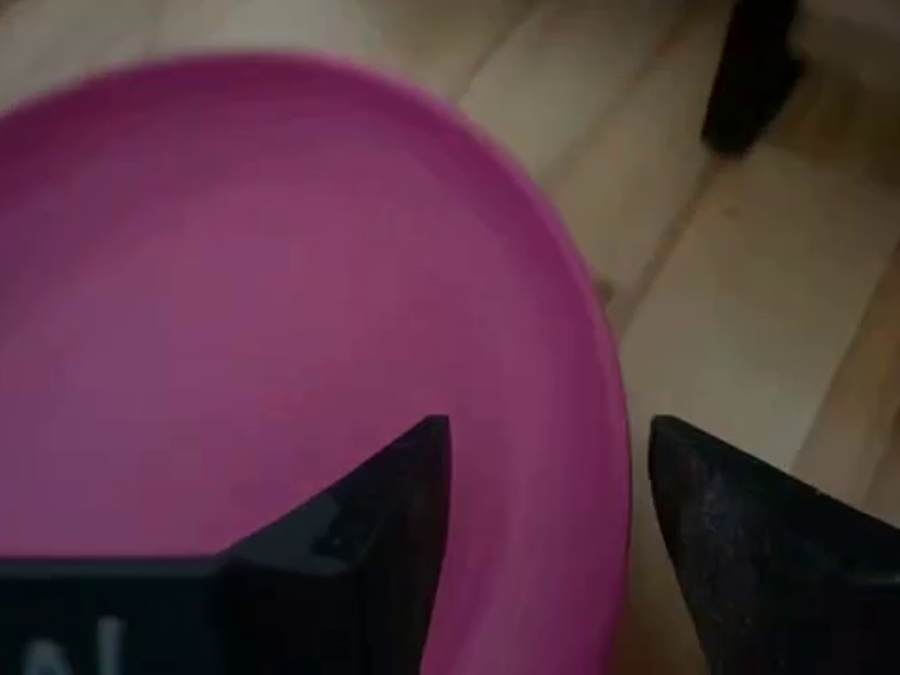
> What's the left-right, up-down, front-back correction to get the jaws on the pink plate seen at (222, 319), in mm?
77 mm left, 12 mm up, 40 mm forward
